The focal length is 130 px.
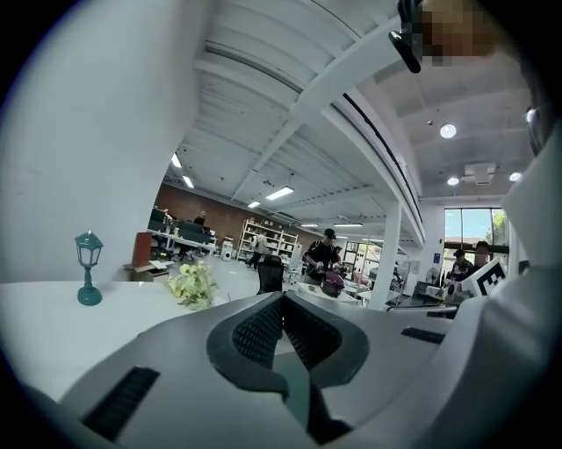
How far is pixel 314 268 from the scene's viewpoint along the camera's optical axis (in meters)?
2.148

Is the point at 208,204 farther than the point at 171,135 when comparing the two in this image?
Yes

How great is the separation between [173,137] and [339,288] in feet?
9.688

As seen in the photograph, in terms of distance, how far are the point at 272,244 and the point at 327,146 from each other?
3.742 metres

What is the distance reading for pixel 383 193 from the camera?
205.2 cm

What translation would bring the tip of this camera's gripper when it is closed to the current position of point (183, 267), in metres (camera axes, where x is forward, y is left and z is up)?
(0.323, 0.381, -0.105)

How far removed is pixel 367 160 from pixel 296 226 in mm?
3916

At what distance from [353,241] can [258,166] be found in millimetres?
3635

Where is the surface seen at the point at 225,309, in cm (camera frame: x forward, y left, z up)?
(7.1, 3.4, -5.1)

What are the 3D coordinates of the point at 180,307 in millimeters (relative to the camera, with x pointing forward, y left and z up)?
(335, 332, -267)

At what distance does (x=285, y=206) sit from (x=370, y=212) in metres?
2.838

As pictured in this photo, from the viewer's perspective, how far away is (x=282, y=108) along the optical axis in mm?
1298

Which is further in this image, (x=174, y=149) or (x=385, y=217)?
(x=385, y=217)

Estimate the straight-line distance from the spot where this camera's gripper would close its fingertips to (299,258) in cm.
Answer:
518.3

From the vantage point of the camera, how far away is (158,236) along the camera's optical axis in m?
2.784

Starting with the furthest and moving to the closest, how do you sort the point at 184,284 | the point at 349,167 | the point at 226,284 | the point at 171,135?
the point at 226,284
the point at 349,167
the point at 171,135
the point at 184,284

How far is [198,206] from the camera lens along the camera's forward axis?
4.415 m

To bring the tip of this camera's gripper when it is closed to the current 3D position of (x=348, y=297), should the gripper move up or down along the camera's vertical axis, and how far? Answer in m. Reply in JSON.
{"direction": "down", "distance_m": 1.051}

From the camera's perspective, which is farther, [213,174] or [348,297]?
[213,174]

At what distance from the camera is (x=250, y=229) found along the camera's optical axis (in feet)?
16.039

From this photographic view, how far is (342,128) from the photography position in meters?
1.182

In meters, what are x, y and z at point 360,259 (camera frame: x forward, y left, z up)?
(3.686, -2.491, -1.001)

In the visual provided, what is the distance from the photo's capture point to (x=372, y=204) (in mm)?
3098

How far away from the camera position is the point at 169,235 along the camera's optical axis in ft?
8.675

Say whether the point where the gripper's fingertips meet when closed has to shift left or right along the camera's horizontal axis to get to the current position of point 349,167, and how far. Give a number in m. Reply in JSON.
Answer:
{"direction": "right", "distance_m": 1.251}

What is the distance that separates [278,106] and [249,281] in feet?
12.699

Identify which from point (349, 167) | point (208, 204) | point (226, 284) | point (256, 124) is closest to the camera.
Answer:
point (256, 124)
